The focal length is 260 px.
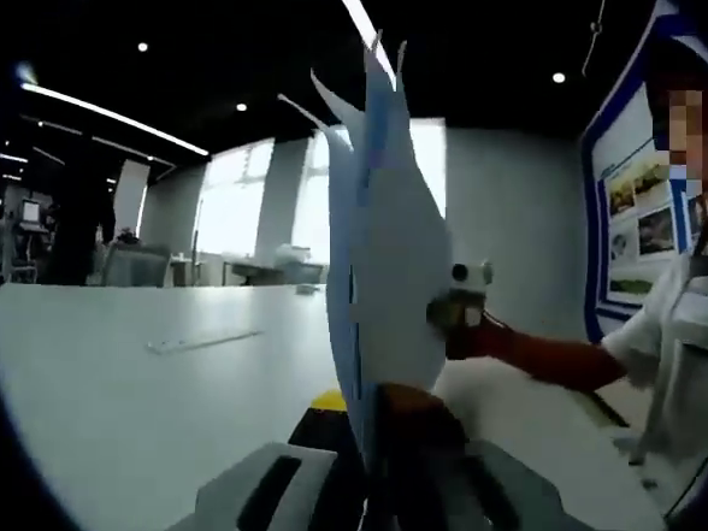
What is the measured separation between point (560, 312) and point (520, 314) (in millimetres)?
429

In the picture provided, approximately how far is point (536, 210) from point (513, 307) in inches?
38.29

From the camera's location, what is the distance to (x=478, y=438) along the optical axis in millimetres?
185

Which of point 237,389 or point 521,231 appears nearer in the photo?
point 237,389

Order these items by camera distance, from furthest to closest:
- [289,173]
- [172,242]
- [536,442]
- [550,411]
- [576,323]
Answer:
[172,242] → [289,173] → [576,323] → [550,411] → [536,442]

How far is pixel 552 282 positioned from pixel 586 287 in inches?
15.34

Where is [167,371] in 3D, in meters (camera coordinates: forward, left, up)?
(0.241, 0.243, -0.135)

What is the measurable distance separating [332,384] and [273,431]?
0.131 meters

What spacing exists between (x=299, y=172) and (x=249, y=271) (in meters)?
1.381

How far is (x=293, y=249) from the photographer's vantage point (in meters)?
2.568

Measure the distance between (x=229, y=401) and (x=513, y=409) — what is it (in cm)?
33.3

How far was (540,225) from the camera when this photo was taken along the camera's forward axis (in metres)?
1.917

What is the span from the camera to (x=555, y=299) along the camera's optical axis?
1.806 m

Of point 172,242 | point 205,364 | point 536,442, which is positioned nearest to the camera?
point 536,442

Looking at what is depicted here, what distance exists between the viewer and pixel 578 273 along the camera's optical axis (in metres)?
1.702

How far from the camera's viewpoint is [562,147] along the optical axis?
1.773 meters

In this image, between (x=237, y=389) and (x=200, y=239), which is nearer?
(x=237, y=389)

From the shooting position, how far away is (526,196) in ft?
6.511

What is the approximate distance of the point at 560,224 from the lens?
1.814 metres

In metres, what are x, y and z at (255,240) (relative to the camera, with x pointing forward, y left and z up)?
(3.251, 1.331, 0.339)

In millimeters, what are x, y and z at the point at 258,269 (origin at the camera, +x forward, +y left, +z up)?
(2814, 1116, -42)

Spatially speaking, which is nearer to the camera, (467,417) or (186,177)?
(467,417)

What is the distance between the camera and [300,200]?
305.2 centimetres
